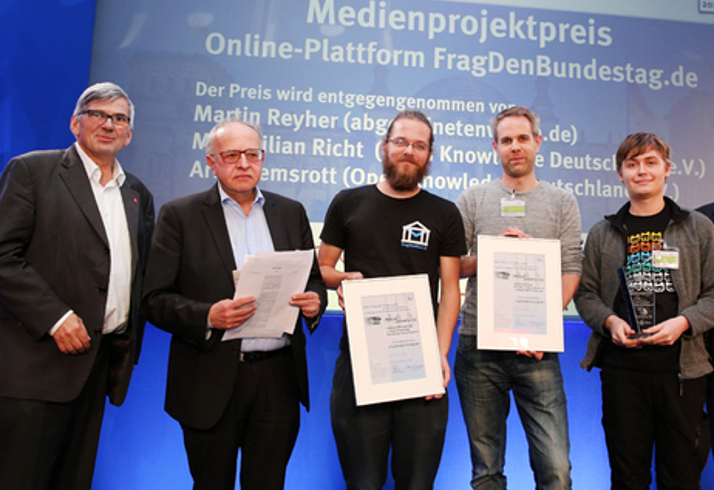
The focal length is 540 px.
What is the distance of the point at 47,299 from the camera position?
6.36ft

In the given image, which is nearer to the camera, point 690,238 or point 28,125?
point 690,238

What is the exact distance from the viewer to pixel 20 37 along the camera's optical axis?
129 inches

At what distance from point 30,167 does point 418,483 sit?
185 cm

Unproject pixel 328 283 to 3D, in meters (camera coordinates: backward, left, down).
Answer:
(-2.25, 0.11, 0.16)

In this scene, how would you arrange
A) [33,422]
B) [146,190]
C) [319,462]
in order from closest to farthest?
[33,422] → [146,190] → [319,462]

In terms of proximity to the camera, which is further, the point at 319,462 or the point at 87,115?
the point at 319,462

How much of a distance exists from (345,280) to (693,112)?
290cm

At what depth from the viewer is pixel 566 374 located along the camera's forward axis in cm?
326

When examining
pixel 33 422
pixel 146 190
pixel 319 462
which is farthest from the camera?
pixel 319 462

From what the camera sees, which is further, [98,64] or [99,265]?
[98,64]

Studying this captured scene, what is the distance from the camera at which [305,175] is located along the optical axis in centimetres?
335

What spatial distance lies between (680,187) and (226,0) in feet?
10.3

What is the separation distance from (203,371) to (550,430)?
1402 mm

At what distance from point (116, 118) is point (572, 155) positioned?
2628 mm

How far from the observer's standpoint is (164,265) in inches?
83.0

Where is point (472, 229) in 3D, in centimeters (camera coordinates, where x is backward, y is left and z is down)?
(-240, -52, -7)

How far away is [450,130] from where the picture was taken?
11.1 ft

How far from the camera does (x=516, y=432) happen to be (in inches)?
127

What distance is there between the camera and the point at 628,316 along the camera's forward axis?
2.19 meters

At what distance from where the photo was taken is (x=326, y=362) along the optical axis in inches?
128

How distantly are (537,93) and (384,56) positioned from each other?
102 centimetres

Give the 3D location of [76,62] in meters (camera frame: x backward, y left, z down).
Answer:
(-3.31, 1.63, -1.07)
